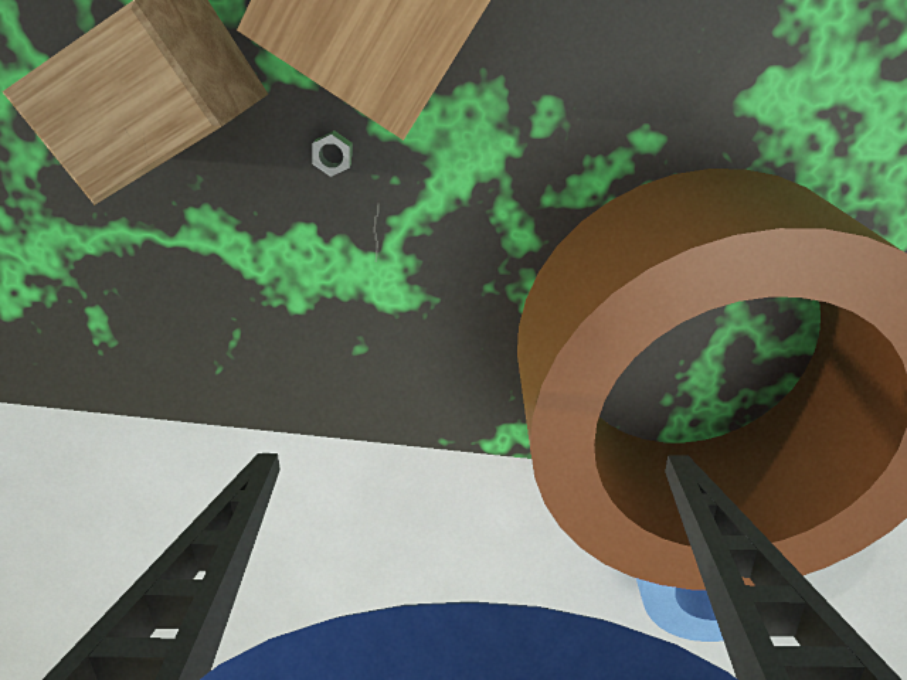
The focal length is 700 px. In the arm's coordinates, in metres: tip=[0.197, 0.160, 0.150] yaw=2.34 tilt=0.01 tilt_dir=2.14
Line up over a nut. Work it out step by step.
Nut: pixel (326, 165)
Spot straight below the gripper: (468, 295)
Error right in the picture: about -0.038 m
Error up in the picture: about 0.040 m
Picture right, in the arm's axes = (cos(yaw), sin(yaw)) = (cos(2.34), sin(2.34)) = (-0.696, 0.718)
Picture up, in the arm's axes = (-sin(yaw), cos(yaw)) = (-0.718, -0.696)
Move = error right * picture right + error up * picture up = -0.038 * (-0.696, 0.718) + 0.040 * (-0.718, -0.696) = (-0.002, -0.055) m
Target = tip + move = (0.197, 0.160) + (-0.002, -0.055) = (0.195, 0.105) m
Distance to move = sqrt((-0.002)^2 + (-0.055)^2) = 0.055 m
Lined up before the move (within 0.02 m)? 0.055 >= 0.02, so no
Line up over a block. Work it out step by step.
Block: pixel (136, 92)
Spot straight below the gripper: (468, 295)
Error right in the picture: about -0.068 m
Error up in the picture: about 0.065 m
Picture right, in the arm's axes = (cos(yaw), sin(yaw)) = (cos(2.34), sin(2.34)) = (-0.696, 0.718)
Picture up, in the arm's axes = (-sin(yaw), cos(yaw)) = (-0.718, -0.696)
Move = error right * picture right + error up * picture up = -0.068 * (-0.696, 0.718) + 0.065 * (-0.718, -0.696) = (0.001, -0.094) m
Target = tip + move = (0.197, 0.160) + (0.001, -0.094) = (0.198, 0.066) m
Distance to move = sqrt(0.001^2 + (-0.094)^2) = 0.094 m
Lined up before the move (within 0.02 m)? 0.094 >= 0.02, so no
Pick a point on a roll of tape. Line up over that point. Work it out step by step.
Roll of tape: pixel (771, 465)
Spot straight below the gripper: (468, 295)
Error right in the picture: about 0.091 m
Error up in the picture: about -0.047 m
Picture right, in the arm's axes = (cos(yaw), sin(yaw)) = (cos(2.34), sin(2.34)) = (-0.696, 0.718)
Picture up, in the arm's axes = (-sin(yaw), cos(yaw)) = (-0.718, -0.696)
Move = error right * picture right + error up * picture up = 0.091 * (-0.696, 0.718) + (-0.047) * (-0.718, -0.696) = (-0.030, 0.098) m
Target = tip + move = (0.197, 0.160) + (-0.030, 0.098) = (0.167, 0.258) m
Distance to move = sqrt((-0.030)^2 + 0.098^2) = 0.102 m
Lined up before the move (within 0.02 m)? 0.102 >= 0.02, so no
